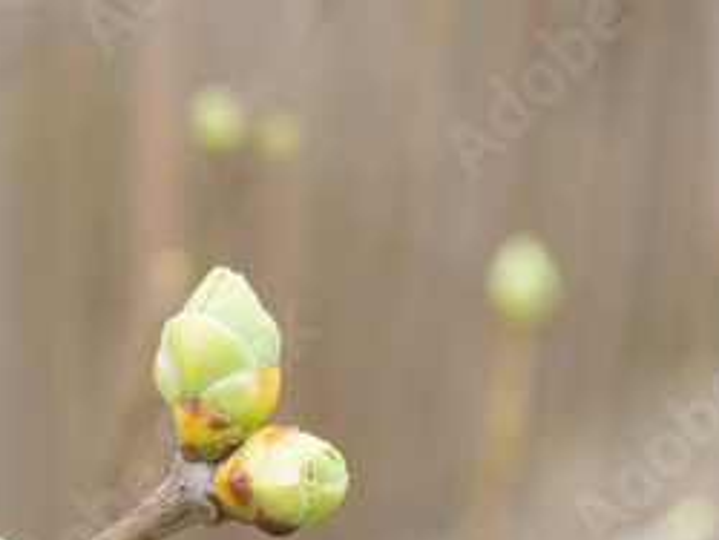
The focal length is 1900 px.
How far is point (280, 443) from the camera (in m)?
0.13
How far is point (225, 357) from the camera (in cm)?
12.9
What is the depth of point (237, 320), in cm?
13.0
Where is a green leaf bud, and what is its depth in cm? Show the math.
Pixel: (220, 363)
Edges: (211, 443), (225, 268)
Apparent size = √((225 − 211)² + (443 − 268)²) = 176 px
Real size ≈ 1.2 cm
Distance = focal length × real size / apparent size = 1900 × 1.2 / 176 = 13.0 cm
